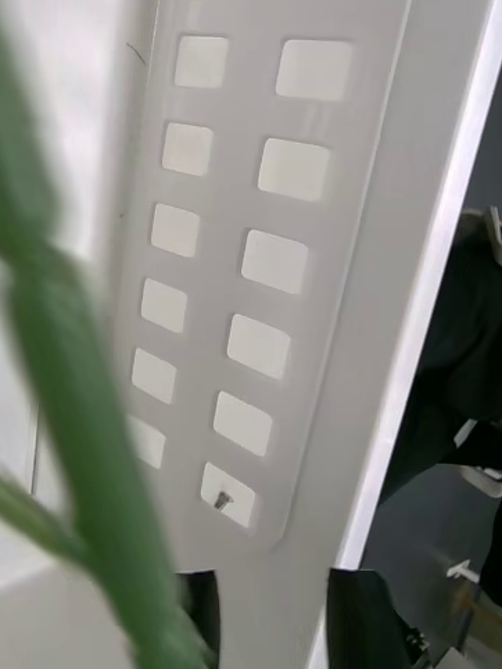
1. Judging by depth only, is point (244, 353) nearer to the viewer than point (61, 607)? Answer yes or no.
Yes.
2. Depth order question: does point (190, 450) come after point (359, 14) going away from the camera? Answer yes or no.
Yes.
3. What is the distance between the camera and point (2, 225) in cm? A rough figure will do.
13
